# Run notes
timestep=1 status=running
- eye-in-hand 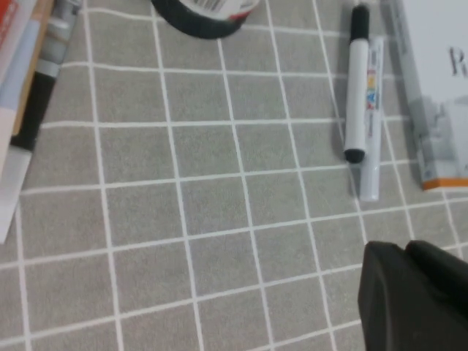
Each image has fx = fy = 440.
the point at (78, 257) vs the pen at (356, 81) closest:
The point at (78, 257).
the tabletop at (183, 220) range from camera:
29 centimeters.
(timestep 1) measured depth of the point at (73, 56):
29 centimeters.
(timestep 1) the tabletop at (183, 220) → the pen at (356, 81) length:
19 centimeters.
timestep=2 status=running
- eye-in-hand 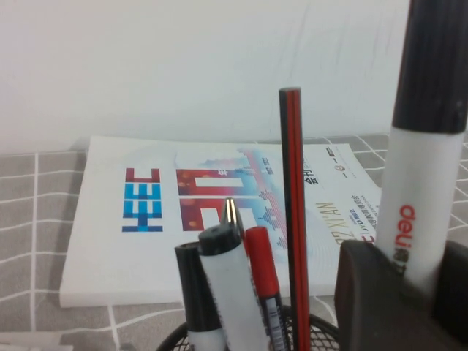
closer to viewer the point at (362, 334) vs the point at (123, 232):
The point at (362, 334).
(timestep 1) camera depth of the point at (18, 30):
26 centimeters.
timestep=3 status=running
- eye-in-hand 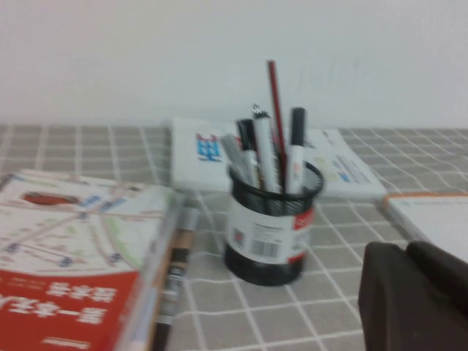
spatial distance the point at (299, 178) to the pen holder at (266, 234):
6 centimeters.
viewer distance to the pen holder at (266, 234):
40 centimeters.
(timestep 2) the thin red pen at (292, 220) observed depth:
16 centimeters.
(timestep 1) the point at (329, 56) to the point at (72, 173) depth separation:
10 centimeters.
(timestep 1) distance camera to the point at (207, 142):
31 centimeters.
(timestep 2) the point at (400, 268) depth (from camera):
10 centimeters.
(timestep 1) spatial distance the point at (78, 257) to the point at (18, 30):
14 centimeters.
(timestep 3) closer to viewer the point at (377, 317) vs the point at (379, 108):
The point at (377, 317).
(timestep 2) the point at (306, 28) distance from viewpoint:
48 centimeters.
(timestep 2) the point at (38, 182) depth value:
43 centimeters.
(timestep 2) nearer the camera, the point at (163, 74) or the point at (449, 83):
The point at (449, 83).
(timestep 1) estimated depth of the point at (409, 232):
36 centimeters.
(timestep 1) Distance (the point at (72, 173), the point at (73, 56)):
8 centimeters.
